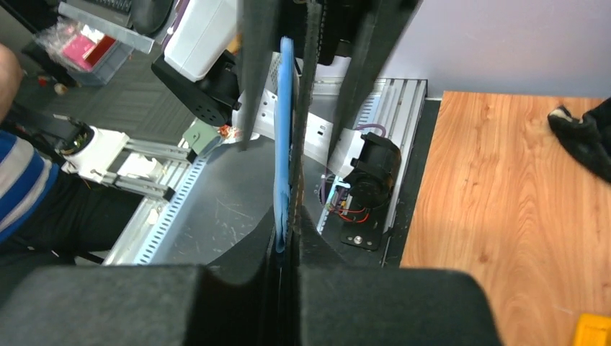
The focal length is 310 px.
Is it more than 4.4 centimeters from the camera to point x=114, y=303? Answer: no
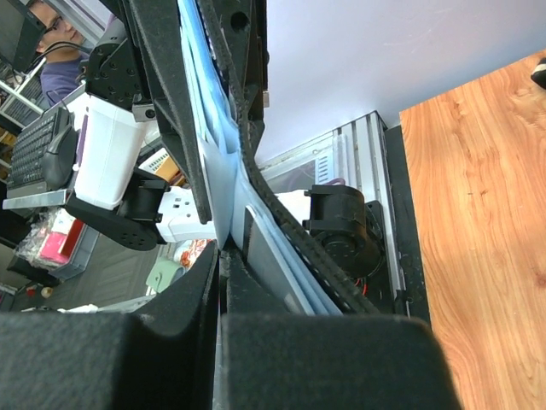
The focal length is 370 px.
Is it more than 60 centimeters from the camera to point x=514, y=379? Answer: no
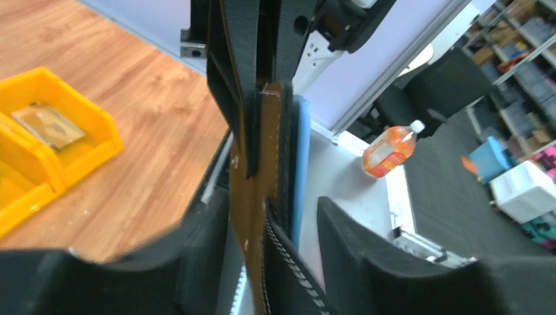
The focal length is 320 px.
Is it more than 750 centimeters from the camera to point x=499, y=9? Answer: no
